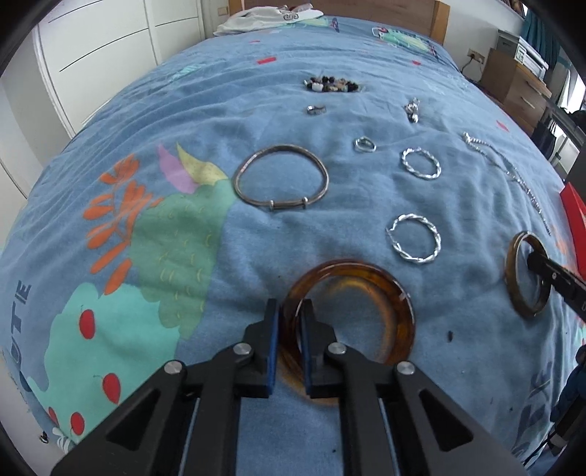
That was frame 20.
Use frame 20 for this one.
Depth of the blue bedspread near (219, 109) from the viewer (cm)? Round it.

Approx. 21 cm.

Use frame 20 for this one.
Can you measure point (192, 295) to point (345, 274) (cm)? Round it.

Approx. 9 cm.

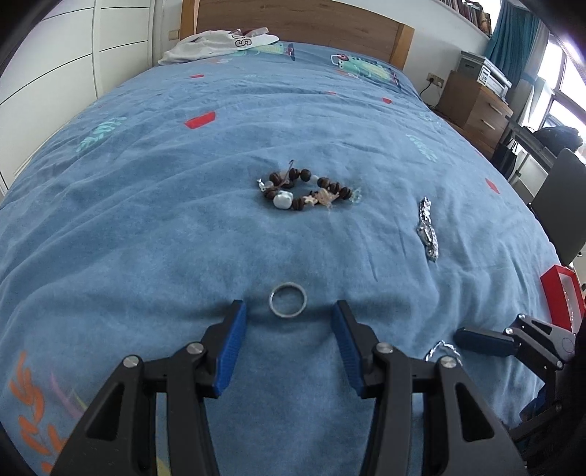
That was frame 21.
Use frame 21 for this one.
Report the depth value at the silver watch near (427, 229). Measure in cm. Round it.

Approx. 17 cm.

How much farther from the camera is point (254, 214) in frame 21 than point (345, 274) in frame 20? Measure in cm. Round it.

3 cm.

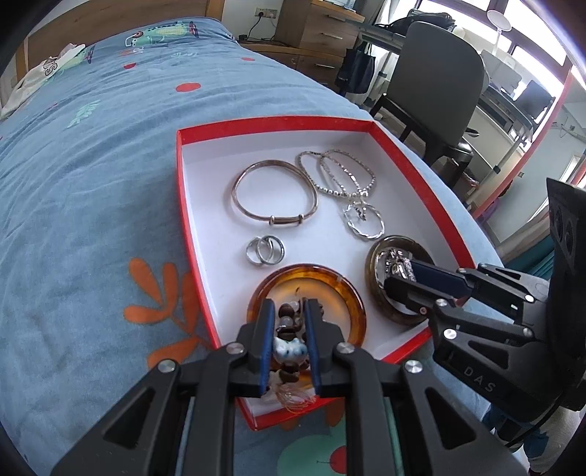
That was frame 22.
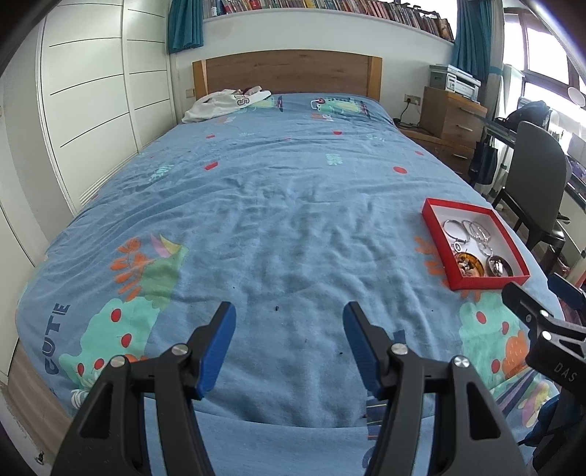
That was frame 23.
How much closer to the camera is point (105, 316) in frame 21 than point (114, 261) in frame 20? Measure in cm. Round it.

4 cm.

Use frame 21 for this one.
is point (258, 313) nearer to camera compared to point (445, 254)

Yes.

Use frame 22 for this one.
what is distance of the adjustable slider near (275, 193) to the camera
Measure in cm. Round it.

Approx. 18 cm.

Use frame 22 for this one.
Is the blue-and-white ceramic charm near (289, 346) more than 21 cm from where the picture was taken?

No.

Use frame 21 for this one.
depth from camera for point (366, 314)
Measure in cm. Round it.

Approx. 12 cm.

